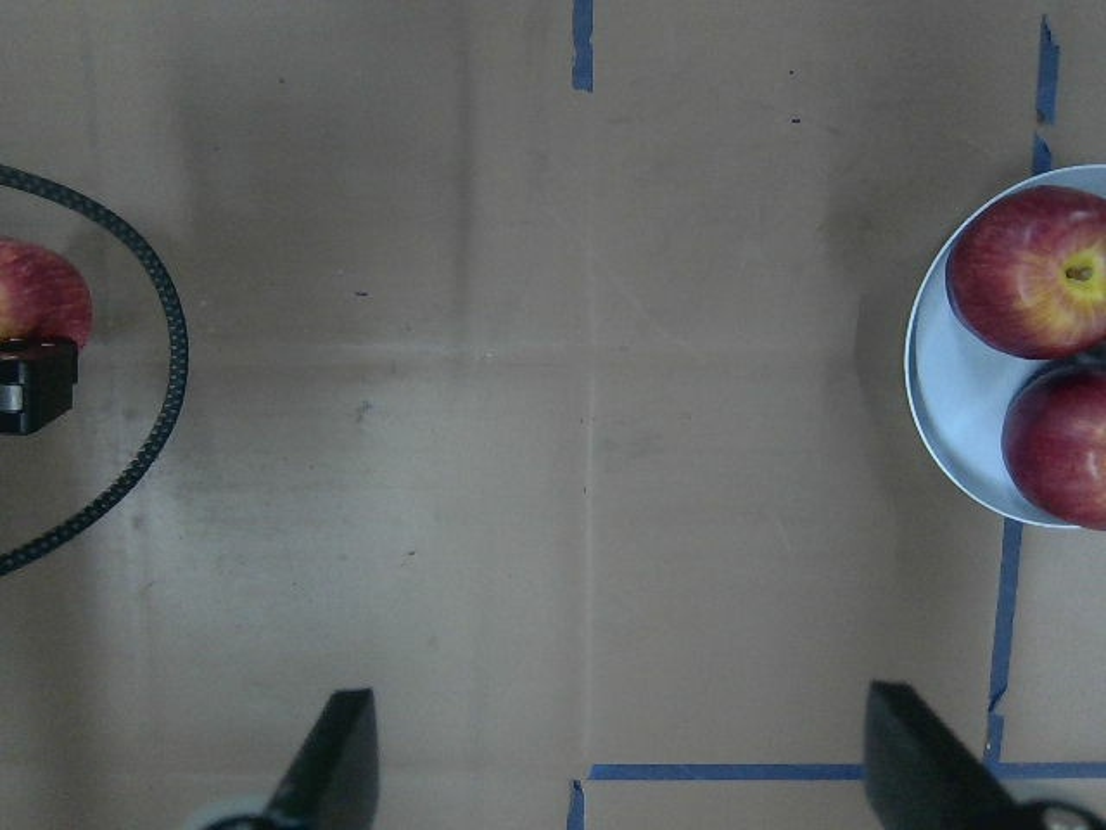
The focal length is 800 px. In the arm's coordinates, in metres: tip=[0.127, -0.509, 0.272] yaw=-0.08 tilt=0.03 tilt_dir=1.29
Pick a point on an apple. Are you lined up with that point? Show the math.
Apple: pixel (1027, 260)
Going straight down, the gripper lands at: (580, 486)
Offset right in the image ≈ 0.193 m
Offset up in the image ≈ 0.107 m
Image right, in the arm's axes = (cos(yaw), sin(yaw)) = (cos(-0.08), sin(-0.08)) = (0.997, -0.080)
Image up, in the arm's axes = (-sin(yaw), cos(yaw)) = (0.080, 0.997)
Move = offset right × image right + offset up × image up = 0.193 × (0.997, -0.080) + 0.107 × (0.080, 0.997) = (0.201, 0.091) m
Goal = tip + move = (0.127, -0.509) + (0.201, 0.091) = (0.328, -0.418) m
Length of the move = √(0.201² + 0.091²) = 0.221 m
Lined up (within 0.02 m)? 0.221 ≥ 0.02, so no
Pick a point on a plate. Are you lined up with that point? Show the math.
Plate: pixel (961, 384)
Going straight down, the gripper lands at: (580, 486)
Offset right in the image ≈ 0.198 m
Offset up in the image ≈ 0.051 m
Image right, in the arm's axes = (cos(yaw), sin(yaw)) = (cos(-0.08), sin(-0.08)) = (0.997, -0.080)
Image up, in the arm's axes = (-sin(yaw), cos(yaw)) = (0.080, 0.997)
Move = offset right × image right + offset up × image up = 0.198 × (0.997, -0.080) + 0.051 × (0.080, 0.997) = (0.201, 0.035) m
Goal = tip + move = (0.127, -0.509) + (0.201, 0.035) = (0.328, -0.474) m
Length of the move = √(0.201² + 0.035²) = 0.204 m
Lined up (within 0.02 m)? 0.204 ≥ 0.02, so no
